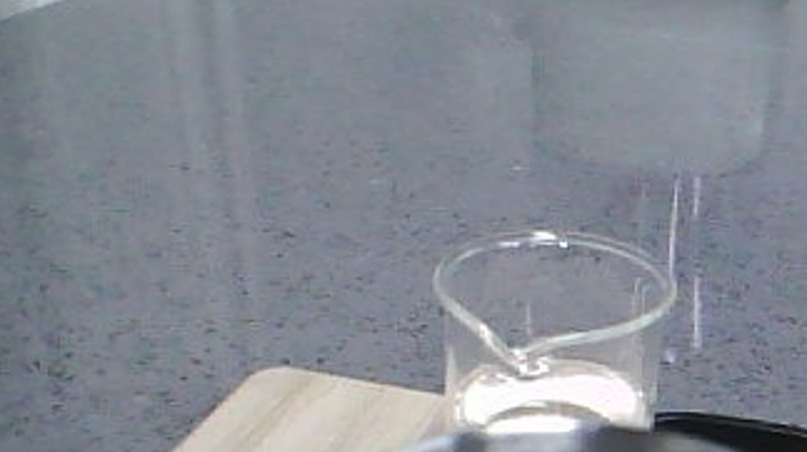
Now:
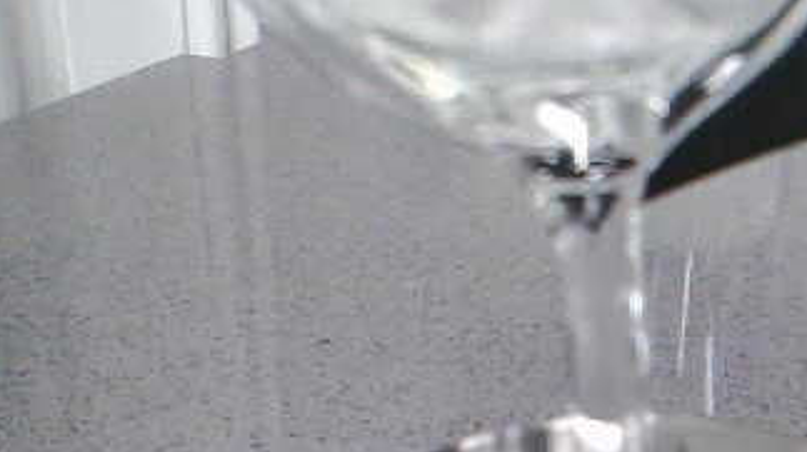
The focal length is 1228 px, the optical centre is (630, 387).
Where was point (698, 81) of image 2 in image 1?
moved
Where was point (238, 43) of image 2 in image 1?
out of view
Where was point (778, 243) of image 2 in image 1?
[756, 142]
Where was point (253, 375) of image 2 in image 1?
[213, 266]
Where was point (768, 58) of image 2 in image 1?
moved
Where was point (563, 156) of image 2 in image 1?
moved
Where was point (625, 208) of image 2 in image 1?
moved
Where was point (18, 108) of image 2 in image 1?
out of view
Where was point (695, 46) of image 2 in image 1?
moved
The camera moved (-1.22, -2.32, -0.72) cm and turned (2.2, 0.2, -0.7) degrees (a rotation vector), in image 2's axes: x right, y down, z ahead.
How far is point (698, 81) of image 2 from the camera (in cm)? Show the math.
In image 1: it moved, so can't triangulate
Estimated depth ≈ 9.3 cm
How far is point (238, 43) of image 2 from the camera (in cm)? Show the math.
In image 1: out of view, so can't triangulate
Estimated depth ≈ 84.4 cm
